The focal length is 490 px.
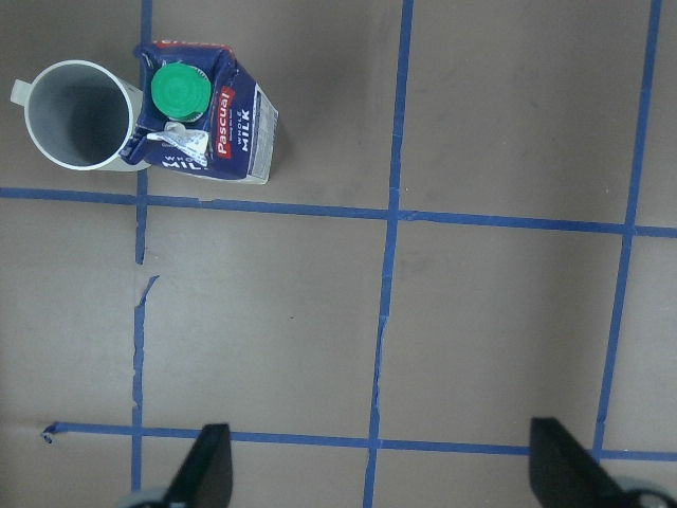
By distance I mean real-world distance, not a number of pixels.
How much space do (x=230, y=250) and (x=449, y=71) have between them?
0.27 metres

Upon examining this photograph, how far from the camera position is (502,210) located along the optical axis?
0.48m

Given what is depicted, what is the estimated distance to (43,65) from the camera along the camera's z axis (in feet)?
1.51

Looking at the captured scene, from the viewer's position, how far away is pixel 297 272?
488mm

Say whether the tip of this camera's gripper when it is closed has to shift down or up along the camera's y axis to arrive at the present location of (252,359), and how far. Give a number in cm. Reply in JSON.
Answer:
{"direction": "down", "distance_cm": 4.9}

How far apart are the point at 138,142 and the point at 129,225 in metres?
0.22

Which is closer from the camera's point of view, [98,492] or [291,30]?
[291,30]

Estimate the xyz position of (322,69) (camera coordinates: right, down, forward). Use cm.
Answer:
(-1.8, -17.4, 46.4)

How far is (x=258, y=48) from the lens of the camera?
1.510ft

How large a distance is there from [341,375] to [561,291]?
9.36 inches

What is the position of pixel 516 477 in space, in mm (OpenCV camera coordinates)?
(186, 237, 520)

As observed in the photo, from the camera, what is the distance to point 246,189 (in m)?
0.48

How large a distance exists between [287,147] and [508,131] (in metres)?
0.21

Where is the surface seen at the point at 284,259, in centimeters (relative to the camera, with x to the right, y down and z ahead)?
(-5.6, 0.6, 48.6)

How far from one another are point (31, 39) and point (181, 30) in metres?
0.14

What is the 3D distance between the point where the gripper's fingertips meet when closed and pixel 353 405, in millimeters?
360

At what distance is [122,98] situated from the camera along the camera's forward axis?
0.46 m

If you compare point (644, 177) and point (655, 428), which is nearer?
point (644, 177)

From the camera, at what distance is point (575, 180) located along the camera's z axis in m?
0.48

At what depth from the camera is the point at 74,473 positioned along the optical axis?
0.51 m

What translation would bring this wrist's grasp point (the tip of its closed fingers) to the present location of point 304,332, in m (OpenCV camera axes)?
(-0.049, 0.022, 0.336)

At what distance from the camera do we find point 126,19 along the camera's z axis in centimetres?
45.6

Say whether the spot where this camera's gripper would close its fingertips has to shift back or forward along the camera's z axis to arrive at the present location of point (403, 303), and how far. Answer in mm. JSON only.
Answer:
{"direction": "forward", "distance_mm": 334}

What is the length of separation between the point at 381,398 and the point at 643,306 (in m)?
0.28
